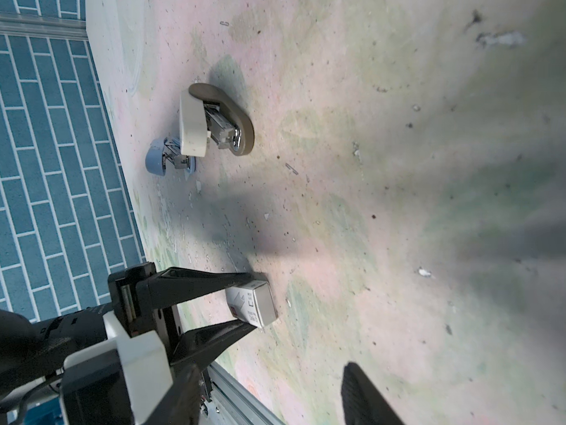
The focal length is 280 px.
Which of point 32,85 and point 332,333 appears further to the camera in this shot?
point 32,85

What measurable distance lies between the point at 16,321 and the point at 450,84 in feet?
0.86

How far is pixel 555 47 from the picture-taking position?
0.08m

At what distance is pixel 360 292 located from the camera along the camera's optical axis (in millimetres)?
150

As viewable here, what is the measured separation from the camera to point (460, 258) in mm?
108

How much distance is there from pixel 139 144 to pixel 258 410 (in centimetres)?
43.7

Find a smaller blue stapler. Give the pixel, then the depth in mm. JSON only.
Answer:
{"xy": [155, 161], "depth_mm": 274}

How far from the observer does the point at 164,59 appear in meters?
0.30

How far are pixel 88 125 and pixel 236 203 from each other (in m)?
0.72

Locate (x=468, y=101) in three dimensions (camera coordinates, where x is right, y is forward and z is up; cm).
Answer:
(6.0, 9.6, 3.4)

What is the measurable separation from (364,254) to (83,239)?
784 mm

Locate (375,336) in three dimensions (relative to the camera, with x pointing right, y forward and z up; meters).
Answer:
(0.048, 0.148, -0.061)

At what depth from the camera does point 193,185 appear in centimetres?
31.5

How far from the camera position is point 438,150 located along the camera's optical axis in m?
0.11

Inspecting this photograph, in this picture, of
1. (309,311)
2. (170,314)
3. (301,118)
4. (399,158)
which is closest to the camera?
(399,158)

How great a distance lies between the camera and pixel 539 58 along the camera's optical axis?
3.21 inches

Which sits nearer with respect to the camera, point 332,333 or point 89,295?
point 332,333

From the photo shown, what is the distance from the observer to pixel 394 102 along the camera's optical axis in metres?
0.12
